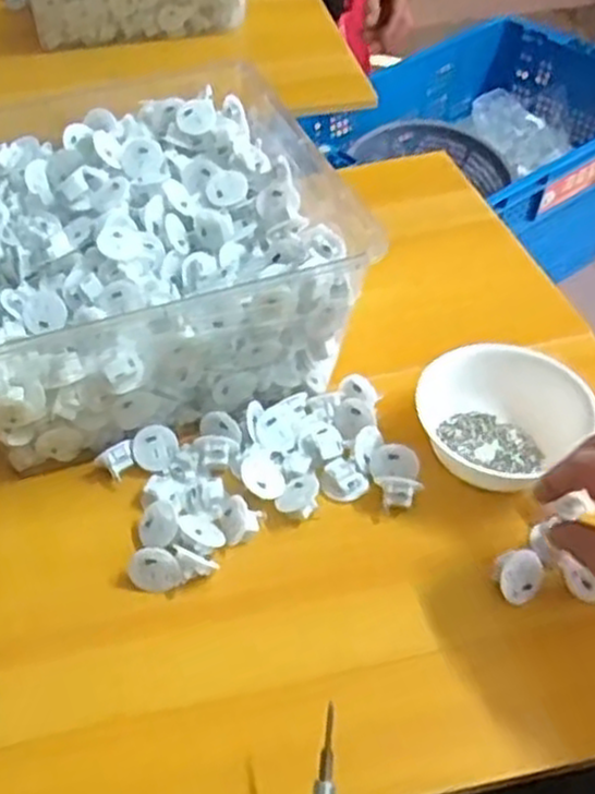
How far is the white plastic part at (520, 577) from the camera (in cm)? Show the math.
Edge pixels: (520, 548), (520, 606)
Real size ≈ 3.6 cm
Size in the image = 606 - 548 = 58 px
Focal length ≈ 800 px
Depth = focal length × real size / size in the image = 800 × 3.6 / 58 = 49.7 cm
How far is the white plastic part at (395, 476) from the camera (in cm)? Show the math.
Edge pixels: (395, 443), (395, 509)
Real size ≈ 4.6 cm
Size in the image = 509 - 443 = 66 px
Depth = focal length × real size / size in the image = 800 × 4.6 / 66 = 55.8 cm
